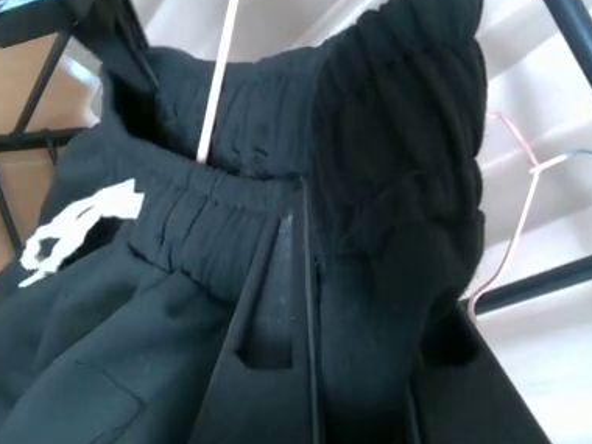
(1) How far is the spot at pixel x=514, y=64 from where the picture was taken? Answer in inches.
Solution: ~24.6 in
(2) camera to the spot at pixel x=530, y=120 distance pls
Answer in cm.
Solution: ~63.5 cm
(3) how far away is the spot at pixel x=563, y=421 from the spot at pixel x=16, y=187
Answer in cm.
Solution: ~121.2 cm
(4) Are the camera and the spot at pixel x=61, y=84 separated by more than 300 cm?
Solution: no
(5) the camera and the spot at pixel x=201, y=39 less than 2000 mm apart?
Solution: yes
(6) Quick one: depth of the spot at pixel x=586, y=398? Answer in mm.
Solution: ~685 mm
